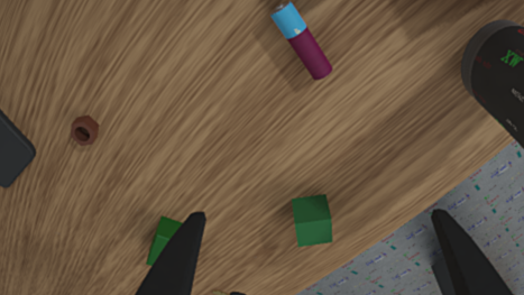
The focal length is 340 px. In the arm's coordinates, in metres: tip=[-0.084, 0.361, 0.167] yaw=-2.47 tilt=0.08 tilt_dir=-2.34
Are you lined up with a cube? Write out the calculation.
Cube: at (312, 220)
Going straight down, the gripper lands at: (295, 89)
Error right in the image ≈ 0.010 m
Error up in the image ≈ -0.096 m
Image right, in the arm's axes = (cos(yaw), sin(yaw)) = (cos(-2.47), sin(-2.47)) = (-0.783, -0.622)
Image up, in the arm's axes = (-sin(yaw), cos(yaw)) = (0.622, -0.783)
Move = error right × image right + error up × image up = 0.010 × (-0.783, -0.622) + (-0.096) × (0.622, -0.783) = (-0.068, 0.069) m
Target = tip + move = (-0.084, 0.361) + (-0.068, 0.069) = (-0.152, 0.430) m
Distance to move = √((-0.068)² + 0.069²) = 0.097 m
Lined up (within 0.02 m)? 0.097 ≥ 0.02, so no
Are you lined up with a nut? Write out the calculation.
Nut: at (80, 134)
Going straight down, the gripper lands at: (295, 89)
Error right in the image ≈ -0.162 m
Error up in the image ≈ -0.018 m
Image right, in the arm's axes = (cos(yaw), sin(yaw)) = (cos(-2.47), sin(-2.47)) = (-0.783, -0.622)
Image up, in the arm's axes = (-sin(yaw), cos(yaw)) = (0.622, -0.783)
Move = error right × image right + error up × image up = -0.162 × (-0.783, -0.622) + (-0.018) × (0.622, -0.783) = (0.116, 0.115) m
Target = tip + move = (-0.084, 0.361) + (0.116, 0.115) = (0.032, 0.476) m
Distance to move = √(0.116² + 0.115²) = 0.163 m
Lined up (within 0.02 m)? 0.163 ≥ 0.02, so no
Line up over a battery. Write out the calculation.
Battery: at (302, 40)
Going straight down, the gripper lands at: (295, 89)
Error right in the image ≈ 0.003 m
Error up in the image ≈ 0.037 m
Image right, in the arm's axes = (cos(yaw), sin(yaw)) = (cos(-2.47), sin(-2.47)) = (-0.783, -0.622)
Image up, in the arm's axes = (-sin(yaw), cos(yaw)) = (0.622, -0.783)
Move = error right × image right + error up × image up = 0.003 × (-0.783, -0.622) + 0.037 × (0.622, -0.783) = (0.021, -0.031) m
Target = tip + move = (-0.084, 0.361) + (0.021, -0.031) = (-0.063, 0.330) m
Distance to move = √(0.021² + (-0.031)²) = 0.037 m
Lined up before the move (within 0.02 m)? 0.037 ≥ 0.02, so no
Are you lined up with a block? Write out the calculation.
Block: at (162, 237)
Going straight down, the gripper lands at: (295, 89)
Error right in the image ≈ -0.113 m
Error up in the image ≈ -0.112 m
Image right, in the arm's axes = (cos(yaw), sin(yaw)) = (cos(-2.47), sin(-2.47)) = (-0.783, -0.622)
Image up, in the arm's axes = (-sin(yaw), cos(yaw)) = (0.622, -0.783)
Move = error right × image right + error up × image up = -0.113 × (-0.783, -0.622) + (-0.112) × (0.622, -0.783) = (0.019, 0.158) m
Target = tip + move = (-0.084, 0.361) + (0.019, 0.158) = (-0.065, 0.519) m
Distance to move = √(0.019² + 0.158²) = 0.159 m
Lined up (within 0.02 m)? 0.159 ≥ 0.02, so no
